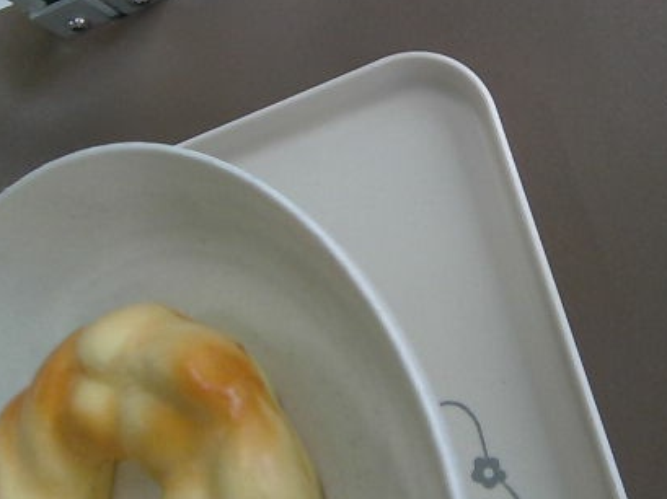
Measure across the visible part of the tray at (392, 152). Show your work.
Actual span ≈ 17.4 cm
Opposite edges: (313, 88), (622, 488)
Apparent span = sqrt((622 - 313)^2 + (488 - 88)^2) = 505 px
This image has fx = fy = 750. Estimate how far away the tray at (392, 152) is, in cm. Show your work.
Depth = focal length * actual span / apparent span = 750 * 17.4 / 505 = 25.8 cm
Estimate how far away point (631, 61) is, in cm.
26.3
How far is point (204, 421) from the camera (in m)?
0.175
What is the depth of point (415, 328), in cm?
26.2
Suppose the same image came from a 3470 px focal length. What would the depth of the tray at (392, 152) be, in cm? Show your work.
Depth = focal length * actual span / apparent span = 3470 * 17.4 / 505 = 119.6 cm
